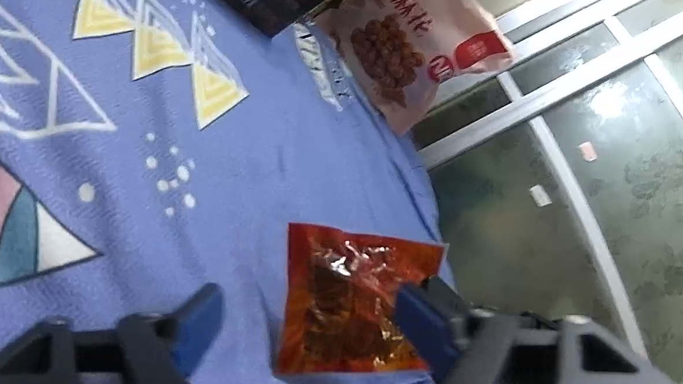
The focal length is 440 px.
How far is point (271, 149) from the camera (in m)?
0.271
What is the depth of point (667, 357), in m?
0.472
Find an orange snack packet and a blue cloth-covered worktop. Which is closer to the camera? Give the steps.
Orange snack packet: pixel (347, 304), depth ~ 18.9 cm
Blue cloth-covered worktop: pixel (73, 199), depth ~ 12.5 cm
Comparison: 12.5 < 18.9
Closer to the camera: blue cloth-covered worktop
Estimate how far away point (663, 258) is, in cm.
52.1
